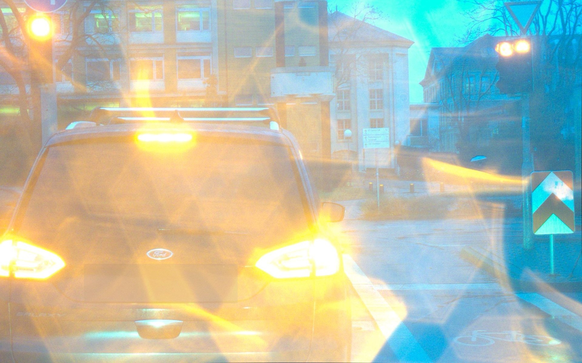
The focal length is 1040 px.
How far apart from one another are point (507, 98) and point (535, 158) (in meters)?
0.79

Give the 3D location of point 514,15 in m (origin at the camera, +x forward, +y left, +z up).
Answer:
(15.46, -3.36, 2.41)

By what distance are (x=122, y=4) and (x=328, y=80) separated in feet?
145

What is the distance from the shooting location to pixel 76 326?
4644 millimetres

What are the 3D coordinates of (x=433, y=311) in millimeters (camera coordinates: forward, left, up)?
(12590, -1753, -1615)

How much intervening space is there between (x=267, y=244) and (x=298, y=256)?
0.54 ft

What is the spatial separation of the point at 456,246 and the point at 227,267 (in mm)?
8298

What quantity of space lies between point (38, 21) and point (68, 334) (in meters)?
8.59

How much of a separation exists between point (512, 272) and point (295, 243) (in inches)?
324

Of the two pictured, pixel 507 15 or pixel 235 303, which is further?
pixel 507 15

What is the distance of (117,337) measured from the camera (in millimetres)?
4686

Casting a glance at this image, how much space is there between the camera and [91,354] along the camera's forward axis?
470 cm

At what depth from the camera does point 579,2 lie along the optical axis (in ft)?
49.7

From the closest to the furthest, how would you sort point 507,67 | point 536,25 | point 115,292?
1. point 115,292
2. point 507,67
3. point 536,25

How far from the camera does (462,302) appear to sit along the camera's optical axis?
12543 mm

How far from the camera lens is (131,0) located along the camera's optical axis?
12740 mm

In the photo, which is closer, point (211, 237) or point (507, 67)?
point (211, 237)

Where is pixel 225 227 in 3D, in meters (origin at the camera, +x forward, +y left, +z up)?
(4.77, 0.29, -0.22)

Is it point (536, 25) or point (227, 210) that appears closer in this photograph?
point (227, 210)

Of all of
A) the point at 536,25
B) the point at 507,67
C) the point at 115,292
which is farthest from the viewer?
the point at 536,25

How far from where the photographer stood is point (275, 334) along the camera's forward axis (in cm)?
474

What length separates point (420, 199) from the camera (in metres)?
12.7

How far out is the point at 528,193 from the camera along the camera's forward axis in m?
12.5
